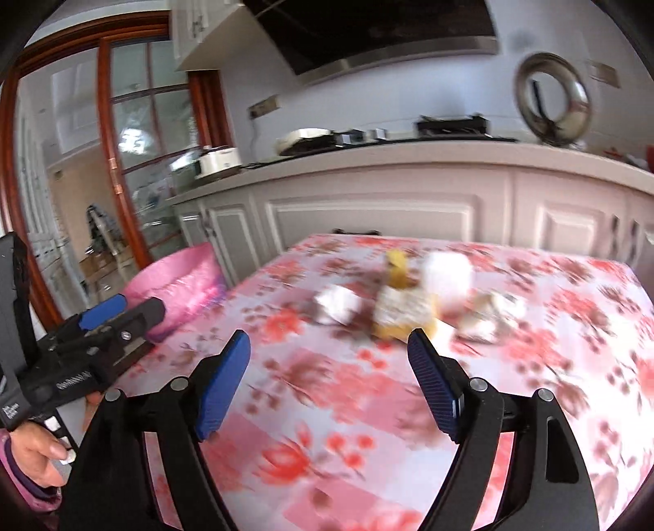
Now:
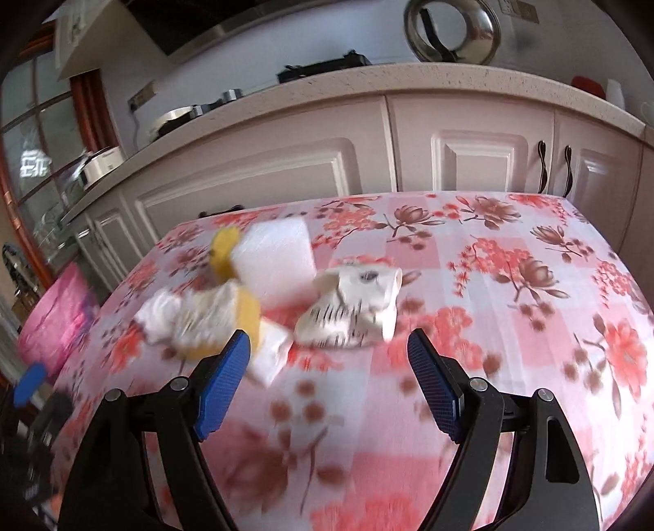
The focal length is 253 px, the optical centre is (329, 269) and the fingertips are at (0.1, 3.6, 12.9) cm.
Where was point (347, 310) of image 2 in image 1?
[498, 318]
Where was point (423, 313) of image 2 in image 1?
[529, 330]
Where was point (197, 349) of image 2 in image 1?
[402, 328]
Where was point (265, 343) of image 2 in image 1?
[441, 334]
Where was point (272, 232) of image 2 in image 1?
[447, 261]
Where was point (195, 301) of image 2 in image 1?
[393, 295]
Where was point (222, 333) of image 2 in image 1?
[426, 320]
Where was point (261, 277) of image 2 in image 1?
[436, 290]
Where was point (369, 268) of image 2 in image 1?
[509, 294]
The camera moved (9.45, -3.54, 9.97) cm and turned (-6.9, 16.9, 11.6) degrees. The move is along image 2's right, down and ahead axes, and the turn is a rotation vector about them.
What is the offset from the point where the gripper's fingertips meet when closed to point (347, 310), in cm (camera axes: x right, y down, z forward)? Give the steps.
In image 1: (498, 318)
Lens distortion: too large to triangulate
Depth by eye ≈ 16.1 cm
Right of the camera = (x - centre x) * depth / focal length = (347 - 329) * 16.1 / 253 = 1.1 cm
Down from the camera = (y - centre y) * depth / focal length = (310 - 269) * 16.1 / 253 = 2.6 cm
Offset = (right, down, depth) - fingertips = (1.1, 2.6, 16.1) - (0.1, 3.6, 12.9) = (1.0, -1.0, 3.2) cm
Would closing now pinch that exact spot? no
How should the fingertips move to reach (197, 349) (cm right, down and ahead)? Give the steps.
In image 1: (402, 328)
Lens distortion: too large to triangulate
Depth by eye ≈ 15.3 cm
Right of the camera ≈ -9.2 cm
Down from the camera ≈ 5.5 cm
Offset = (right, down, depth) - fingertips = (-9.2, 5.5, 15.3) - (0.1, 3.6, 12.9) = (-9.3, 1.9, 2.4) cm
Would closing now pinch that exact spot? no
